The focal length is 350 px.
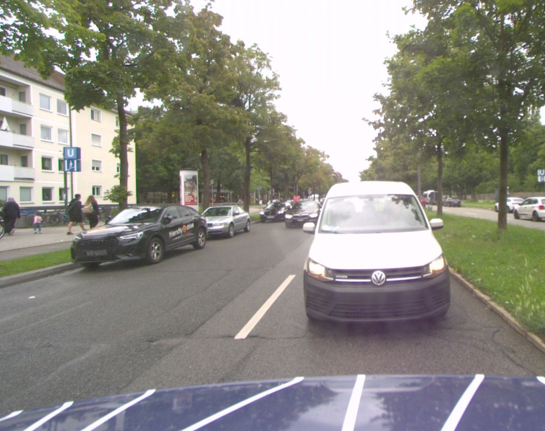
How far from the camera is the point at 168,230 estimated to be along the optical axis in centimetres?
1090

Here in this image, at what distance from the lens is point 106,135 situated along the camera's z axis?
47.6 metres

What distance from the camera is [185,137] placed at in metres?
18.7

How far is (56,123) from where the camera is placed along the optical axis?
40657mm

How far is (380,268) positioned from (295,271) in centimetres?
464

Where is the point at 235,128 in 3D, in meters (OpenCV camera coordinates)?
(-1.73, -4.77, 20.23)

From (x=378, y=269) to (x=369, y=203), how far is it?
1.56 metres

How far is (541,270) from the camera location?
5.50 metres

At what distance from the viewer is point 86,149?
44.6 metres

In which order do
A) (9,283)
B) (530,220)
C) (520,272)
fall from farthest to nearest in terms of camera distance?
(530,220)
(9,283)
(520,272)

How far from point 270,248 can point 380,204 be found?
311 inches

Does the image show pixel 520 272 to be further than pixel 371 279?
Yes

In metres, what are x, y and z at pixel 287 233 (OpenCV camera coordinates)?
(0.91, 0.85, 16.96)

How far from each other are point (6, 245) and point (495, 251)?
16.6m

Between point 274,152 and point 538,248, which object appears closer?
point 538,248

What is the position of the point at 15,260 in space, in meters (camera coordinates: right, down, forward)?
(-7.02, 1.25, 12.43)

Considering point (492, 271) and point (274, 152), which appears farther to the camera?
point (274, 152)

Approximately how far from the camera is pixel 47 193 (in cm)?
4371

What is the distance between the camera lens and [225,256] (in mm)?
11433

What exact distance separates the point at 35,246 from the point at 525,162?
268ft

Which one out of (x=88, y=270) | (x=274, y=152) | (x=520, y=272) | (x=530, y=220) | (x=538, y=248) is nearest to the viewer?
(x=520, y=272)

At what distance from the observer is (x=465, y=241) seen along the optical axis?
30.7 ft

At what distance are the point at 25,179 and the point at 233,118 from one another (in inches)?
1037
